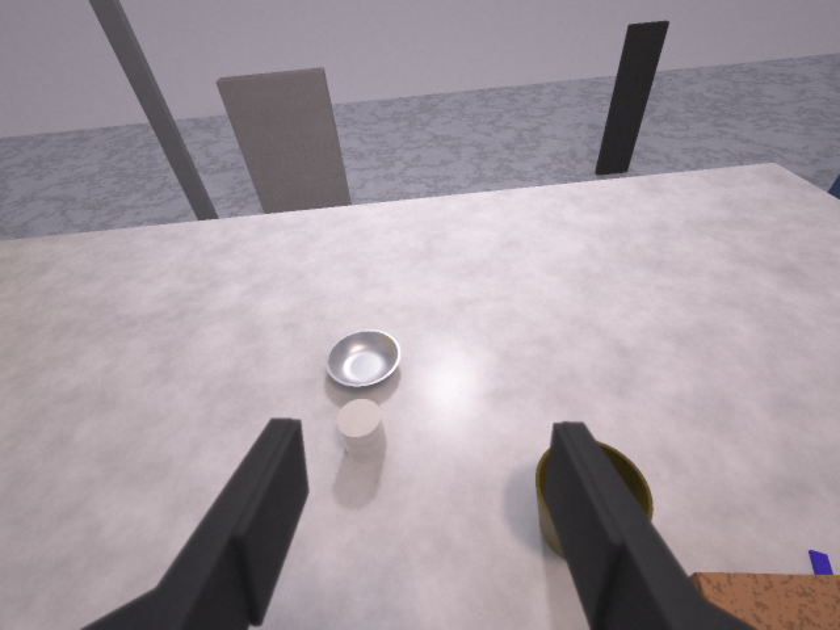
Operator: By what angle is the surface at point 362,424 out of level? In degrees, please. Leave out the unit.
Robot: 0
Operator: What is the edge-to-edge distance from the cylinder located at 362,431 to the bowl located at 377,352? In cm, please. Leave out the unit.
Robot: 4.0
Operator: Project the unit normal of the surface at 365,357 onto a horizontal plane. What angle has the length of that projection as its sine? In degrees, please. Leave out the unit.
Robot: 2
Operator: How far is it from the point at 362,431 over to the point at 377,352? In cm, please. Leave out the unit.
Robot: 15.4
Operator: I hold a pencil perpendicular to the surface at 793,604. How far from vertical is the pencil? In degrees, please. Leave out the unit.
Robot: 0
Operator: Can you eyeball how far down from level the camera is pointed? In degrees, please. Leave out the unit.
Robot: 43
